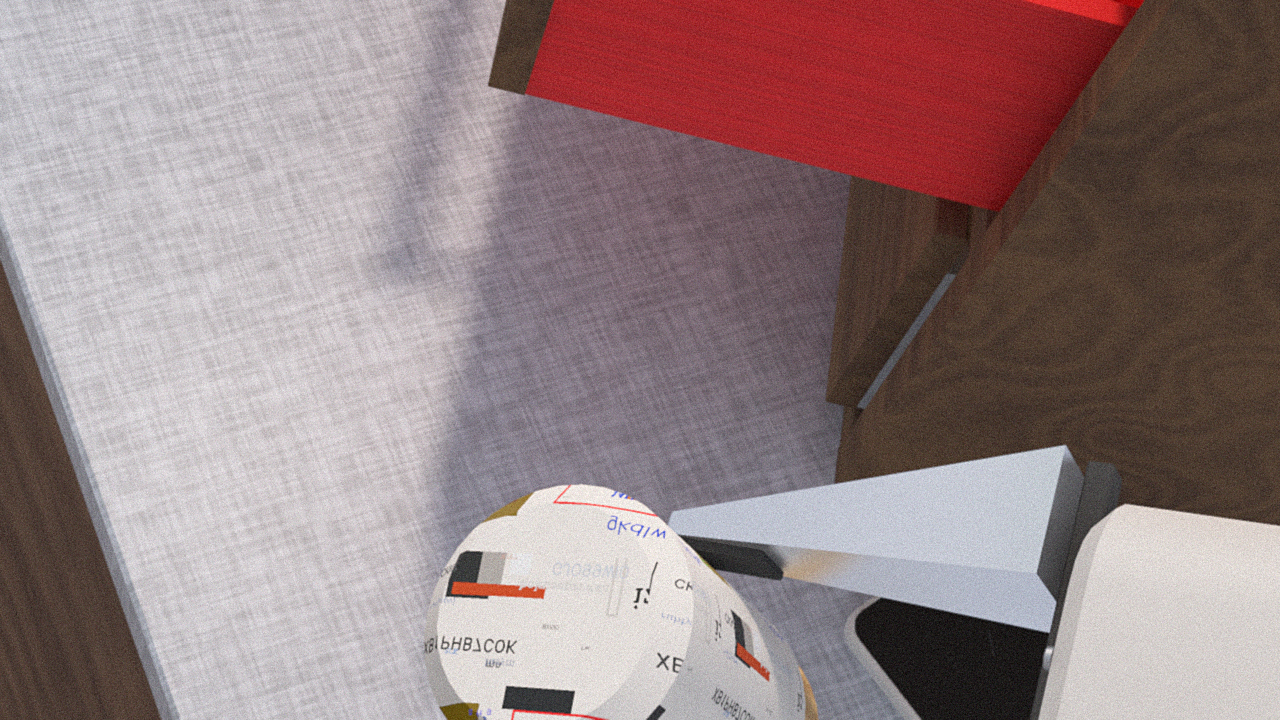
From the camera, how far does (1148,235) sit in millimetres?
706

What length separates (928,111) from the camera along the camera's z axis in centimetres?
71.2

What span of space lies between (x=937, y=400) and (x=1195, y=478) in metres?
0.103

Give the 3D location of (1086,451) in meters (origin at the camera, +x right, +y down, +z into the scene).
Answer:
(0.160, 0.033, 0.828)

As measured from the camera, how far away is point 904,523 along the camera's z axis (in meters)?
0.486

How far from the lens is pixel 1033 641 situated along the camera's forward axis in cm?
85.7

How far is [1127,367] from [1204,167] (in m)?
0.118

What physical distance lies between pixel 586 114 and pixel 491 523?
1.526 feet

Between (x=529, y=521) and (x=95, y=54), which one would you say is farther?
(x=95, y=54)

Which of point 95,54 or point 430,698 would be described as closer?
point 430,698

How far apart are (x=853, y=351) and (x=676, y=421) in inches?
3.00

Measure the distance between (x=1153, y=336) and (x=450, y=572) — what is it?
0.345 m

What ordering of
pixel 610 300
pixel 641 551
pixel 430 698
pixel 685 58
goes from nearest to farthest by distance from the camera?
1. pixel 641 551
2. pixel 685 58
3. pixel 430 698
4. pixel 610 300

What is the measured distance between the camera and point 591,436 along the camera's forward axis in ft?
2.839

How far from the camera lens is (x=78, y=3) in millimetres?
904

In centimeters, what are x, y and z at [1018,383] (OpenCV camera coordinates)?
(13.0, 0.8, 79.4)

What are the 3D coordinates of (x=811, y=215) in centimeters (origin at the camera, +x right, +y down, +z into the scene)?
(6.9, -5.8, 93.4)

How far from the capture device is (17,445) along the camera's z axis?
5.029ft

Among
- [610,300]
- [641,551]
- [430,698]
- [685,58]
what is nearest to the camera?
[641,551]

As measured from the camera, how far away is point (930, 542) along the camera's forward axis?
48.1cm

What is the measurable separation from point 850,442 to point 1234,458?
14.0cm

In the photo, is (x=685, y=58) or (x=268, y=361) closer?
(x=685, y=58)

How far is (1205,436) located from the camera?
0.807 m
